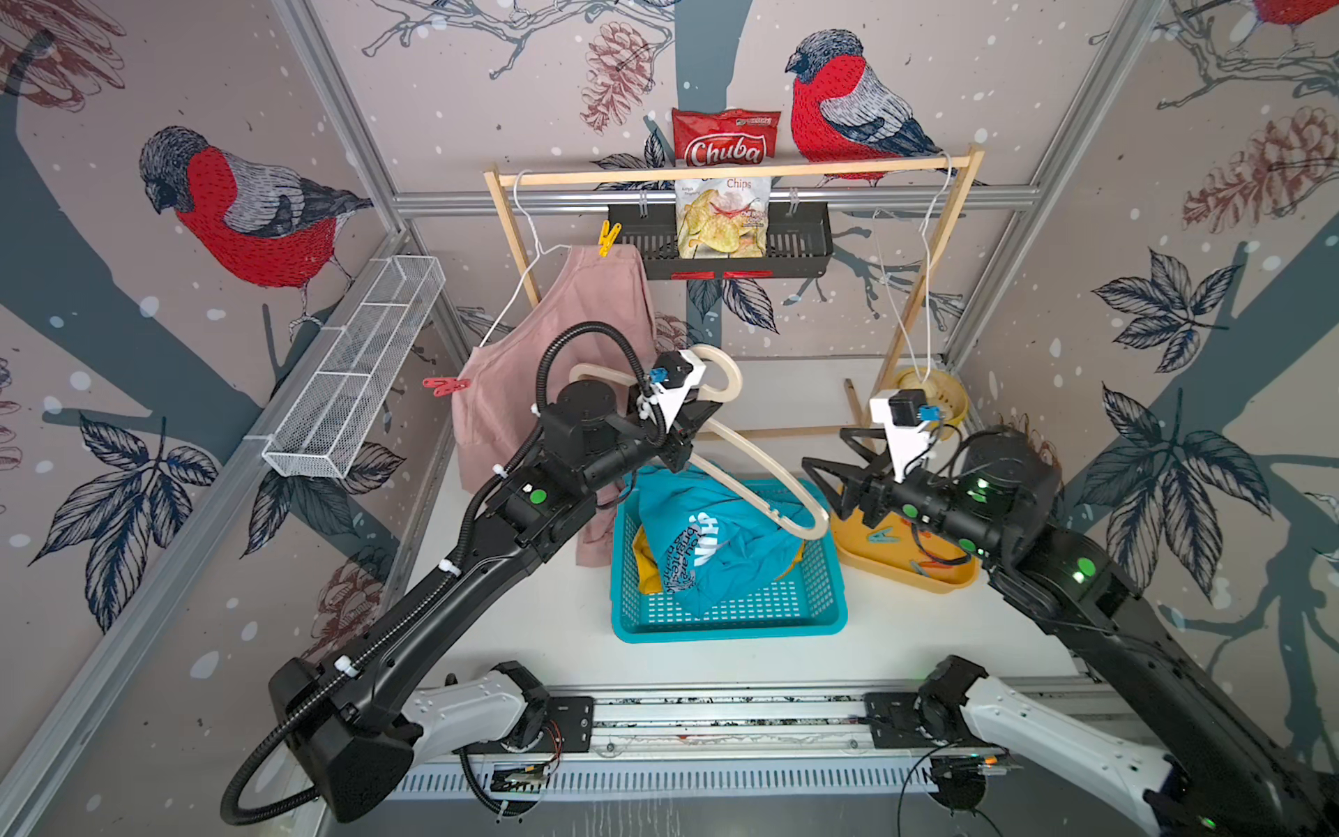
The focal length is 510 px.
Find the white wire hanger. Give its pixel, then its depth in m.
(876, 215), 1.021 m
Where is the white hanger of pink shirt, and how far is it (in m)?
(542, 249), 0.683 m
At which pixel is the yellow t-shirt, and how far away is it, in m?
(647, 554), 0.862 m
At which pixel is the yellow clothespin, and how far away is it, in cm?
(608, 235), 78.2 cm
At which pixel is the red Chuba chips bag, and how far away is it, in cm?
(717, 219), 87.1 cm
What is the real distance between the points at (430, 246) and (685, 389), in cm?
78.3
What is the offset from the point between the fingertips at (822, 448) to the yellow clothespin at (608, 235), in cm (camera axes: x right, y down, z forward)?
-28.6, -31.4, 16.4
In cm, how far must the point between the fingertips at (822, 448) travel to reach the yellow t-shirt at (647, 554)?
39.3
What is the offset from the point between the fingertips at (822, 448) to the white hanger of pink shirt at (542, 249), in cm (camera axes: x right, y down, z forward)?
-36.0, -26.2, 6.4
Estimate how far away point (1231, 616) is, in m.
0.645
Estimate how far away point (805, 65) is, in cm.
81.7
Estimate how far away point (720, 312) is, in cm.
120.5
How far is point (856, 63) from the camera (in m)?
0.815
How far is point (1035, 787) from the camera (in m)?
0.712
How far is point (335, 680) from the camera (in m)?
0.393
